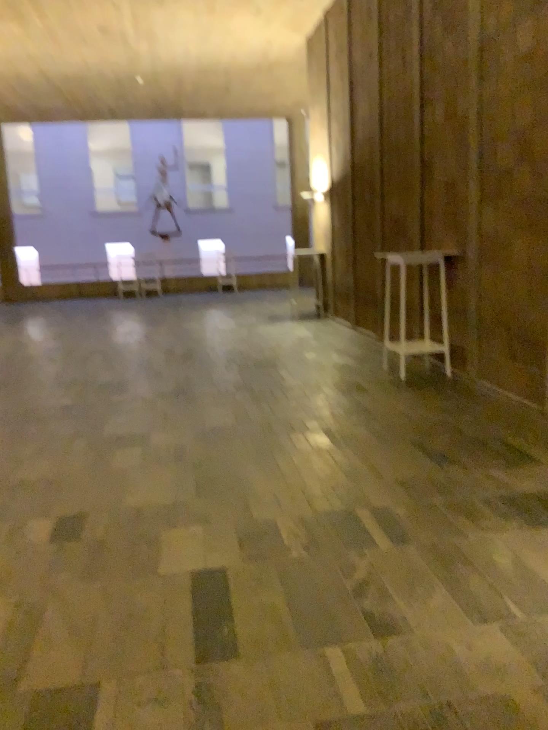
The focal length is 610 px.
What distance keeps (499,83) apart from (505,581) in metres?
3.84

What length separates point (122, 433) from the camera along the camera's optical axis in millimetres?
4562

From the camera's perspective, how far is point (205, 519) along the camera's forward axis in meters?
3.12

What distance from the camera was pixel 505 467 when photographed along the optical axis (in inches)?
142

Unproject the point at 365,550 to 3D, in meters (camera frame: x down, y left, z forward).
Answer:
(0.86, -0.41, 2.73)

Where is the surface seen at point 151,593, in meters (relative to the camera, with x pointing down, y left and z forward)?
(0.95, 0.49, 2.46)

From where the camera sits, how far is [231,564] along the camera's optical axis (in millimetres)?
2662

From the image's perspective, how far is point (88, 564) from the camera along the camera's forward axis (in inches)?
107

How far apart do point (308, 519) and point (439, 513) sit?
66 centimetres

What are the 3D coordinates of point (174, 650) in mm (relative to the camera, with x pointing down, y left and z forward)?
(1011, 340, 2109)

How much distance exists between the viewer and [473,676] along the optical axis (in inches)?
75.3

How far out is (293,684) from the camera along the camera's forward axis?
1920 millimetres

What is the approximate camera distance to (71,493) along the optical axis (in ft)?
11.6

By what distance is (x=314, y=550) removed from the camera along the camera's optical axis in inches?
108

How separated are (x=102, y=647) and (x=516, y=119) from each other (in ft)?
14.7

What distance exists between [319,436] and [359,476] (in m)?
0.77

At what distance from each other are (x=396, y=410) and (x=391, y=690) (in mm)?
3100

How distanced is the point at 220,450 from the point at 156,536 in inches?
47.5
